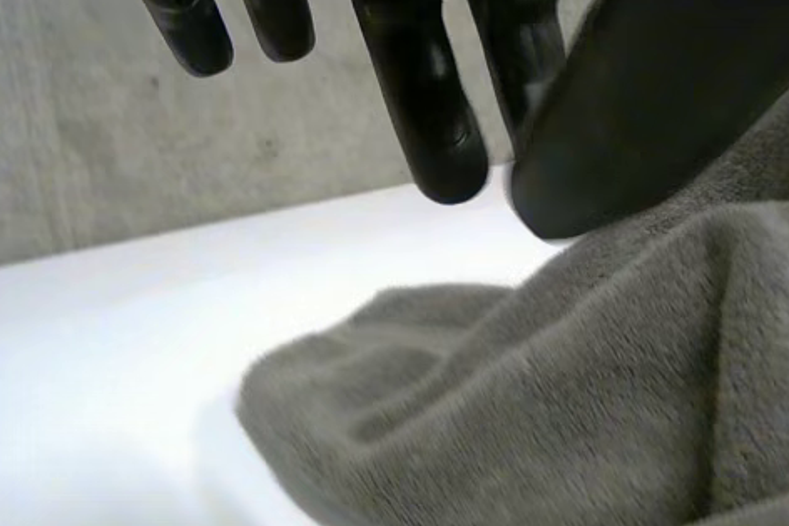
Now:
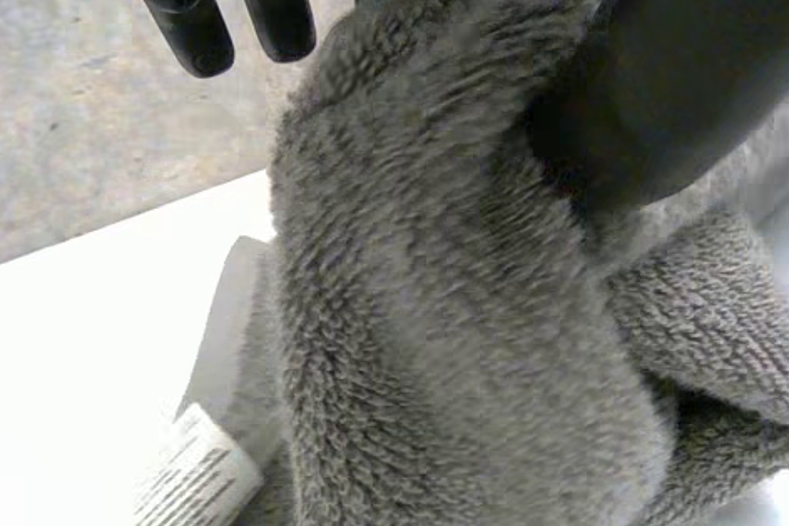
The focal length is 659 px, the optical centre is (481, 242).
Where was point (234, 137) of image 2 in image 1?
out of view
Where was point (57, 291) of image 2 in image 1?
out of view
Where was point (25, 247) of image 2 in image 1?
out of view
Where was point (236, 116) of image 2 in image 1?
out of view
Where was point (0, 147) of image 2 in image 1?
out of view
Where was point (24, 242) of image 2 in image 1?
out of view
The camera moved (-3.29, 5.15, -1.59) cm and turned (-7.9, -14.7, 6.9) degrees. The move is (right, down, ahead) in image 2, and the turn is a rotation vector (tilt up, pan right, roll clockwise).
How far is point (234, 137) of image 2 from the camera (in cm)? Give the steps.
Same point in image 1: out of view, so can't triangulate
Estimated depth ≈ 66.9 cm
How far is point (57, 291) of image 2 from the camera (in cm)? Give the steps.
Same point in image 1: out of view, so can't triangulate
Estimated depth ≈ 48.7 cm
